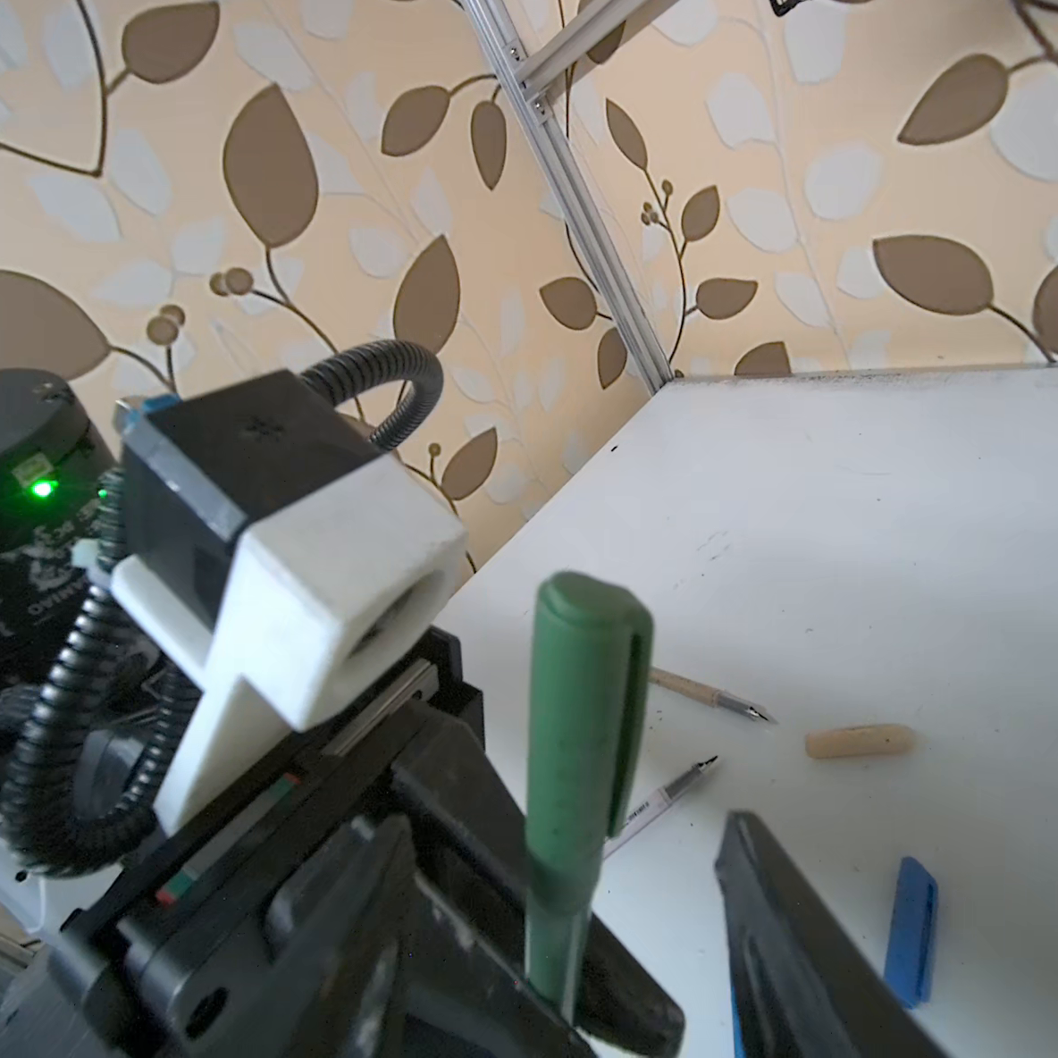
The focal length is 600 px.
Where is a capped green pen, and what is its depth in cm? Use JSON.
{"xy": [558, 921], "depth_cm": 10.2}
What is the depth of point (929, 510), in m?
0.47
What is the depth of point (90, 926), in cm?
10.9
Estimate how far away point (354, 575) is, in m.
0.09
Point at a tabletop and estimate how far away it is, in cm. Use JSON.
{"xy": [989, 544], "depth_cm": 41.5}
